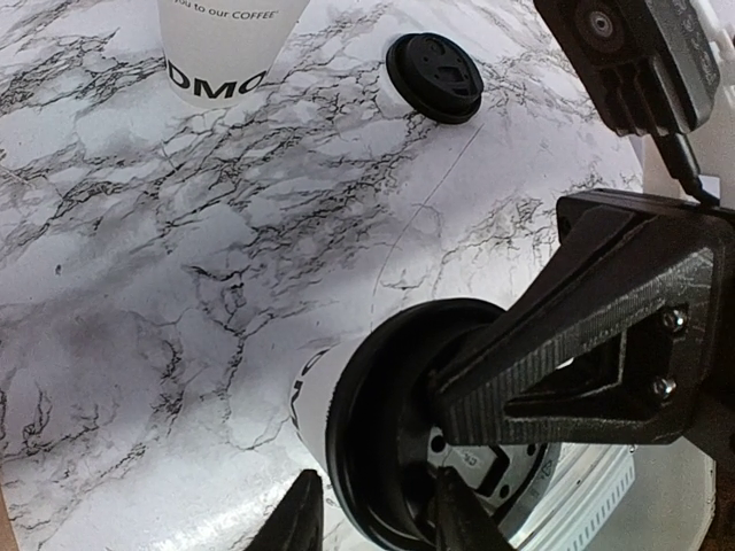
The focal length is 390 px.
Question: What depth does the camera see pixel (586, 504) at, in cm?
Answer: Depth: 29.9 centimetres.

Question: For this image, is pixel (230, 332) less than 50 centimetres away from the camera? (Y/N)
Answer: Y

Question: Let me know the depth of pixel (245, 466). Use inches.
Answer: I'd estimate 7.1 inches.

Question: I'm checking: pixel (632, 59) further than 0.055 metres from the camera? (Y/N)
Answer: Y

